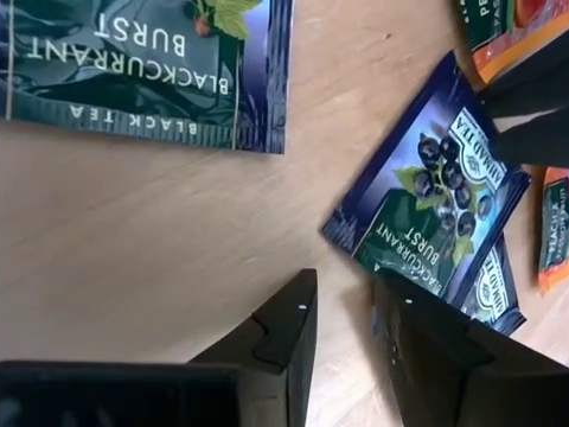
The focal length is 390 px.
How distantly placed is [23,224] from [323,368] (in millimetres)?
86

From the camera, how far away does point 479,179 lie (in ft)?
0.435

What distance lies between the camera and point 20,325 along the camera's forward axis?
74 millimetres

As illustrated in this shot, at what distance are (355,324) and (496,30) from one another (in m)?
0.111

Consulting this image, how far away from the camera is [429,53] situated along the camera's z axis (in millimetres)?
120

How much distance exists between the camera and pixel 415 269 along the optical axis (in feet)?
0.400

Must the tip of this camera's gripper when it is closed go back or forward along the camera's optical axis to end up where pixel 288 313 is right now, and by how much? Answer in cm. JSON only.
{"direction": "back", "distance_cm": 3.5}

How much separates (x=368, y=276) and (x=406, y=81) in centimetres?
6.1

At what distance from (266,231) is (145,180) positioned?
0.032 metres

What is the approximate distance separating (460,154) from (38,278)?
123 mm

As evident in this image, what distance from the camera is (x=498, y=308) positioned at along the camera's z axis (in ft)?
0.496

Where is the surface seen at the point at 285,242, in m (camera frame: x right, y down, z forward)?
(0.000, 0.008, 0.102)

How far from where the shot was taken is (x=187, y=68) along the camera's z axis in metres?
0.079

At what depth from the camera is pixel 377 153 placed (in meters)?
0.114

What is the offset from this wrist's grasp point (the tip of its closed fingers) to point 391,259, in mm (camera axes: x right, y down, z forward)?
(19, -6, 8)

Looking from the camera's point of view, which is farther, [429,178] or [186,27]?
[429,178]

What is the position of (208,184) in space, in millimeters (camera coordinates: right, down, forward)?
(-17, -7, 89)

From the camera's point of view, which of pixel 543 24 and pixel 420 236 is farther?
pixel 543 24

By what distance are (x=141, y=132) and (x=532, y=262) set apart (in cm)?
17.7

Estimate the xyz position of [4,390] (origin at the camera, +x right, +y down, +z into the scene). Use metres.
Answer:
(-0.026, 0.017, 0.036)

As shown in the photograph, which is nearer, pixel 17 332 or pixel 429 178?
pixel 17 332

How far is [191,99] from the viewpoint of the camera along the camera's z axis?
0.080 metres

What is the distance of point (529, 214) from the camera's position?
16.4 centimetres

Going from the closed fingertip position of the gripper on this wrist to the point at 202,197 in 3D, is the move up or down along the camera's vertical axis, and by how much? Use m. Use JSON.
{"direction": "up", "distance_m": 0.024}

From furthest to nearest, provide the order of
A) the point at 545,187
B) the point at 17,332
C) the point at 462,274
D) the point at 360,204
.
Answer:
the point at 545,187, the point at 462,274, the point at 360,204, the point at 17,332

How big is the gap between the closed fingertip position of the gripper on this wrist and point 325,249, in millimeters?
10

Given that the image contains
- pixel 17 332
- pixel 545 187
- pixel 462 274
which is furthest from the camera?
pixel 545 187
